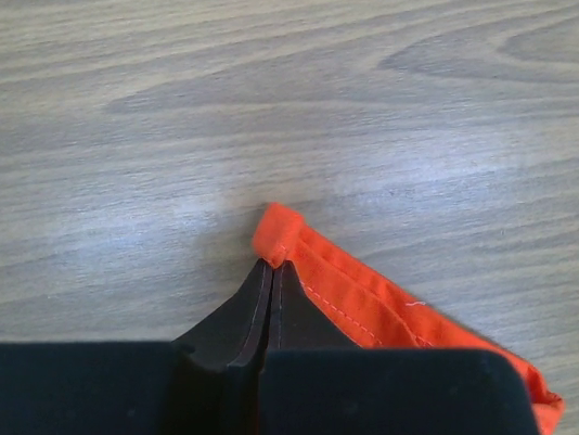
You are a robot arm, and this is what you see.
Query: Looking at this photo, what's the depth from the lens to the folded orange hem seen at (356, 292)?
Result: 0.158m
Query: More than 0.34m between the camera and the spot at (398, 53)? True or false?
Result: False
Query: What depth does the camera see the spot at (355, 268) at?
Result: 0.158m
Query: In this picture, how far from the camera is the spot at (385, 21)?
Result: 0.151m
